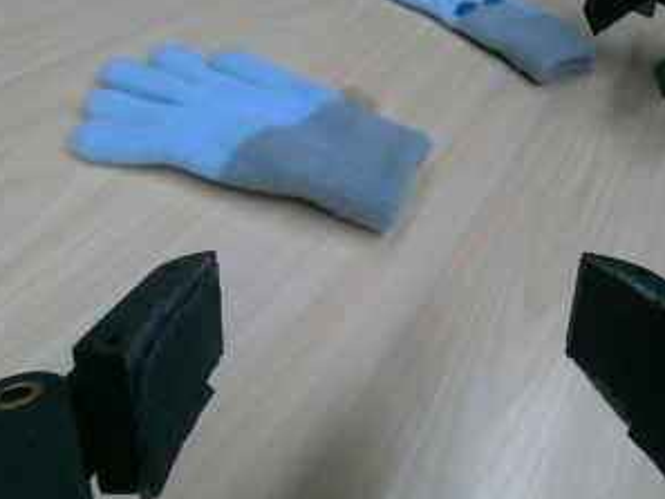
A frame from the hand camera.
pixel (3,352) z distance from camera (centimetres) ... 13.8
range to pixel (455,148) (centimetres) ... 22.5
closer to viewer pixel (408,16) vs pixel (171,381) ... pixel (171,381)
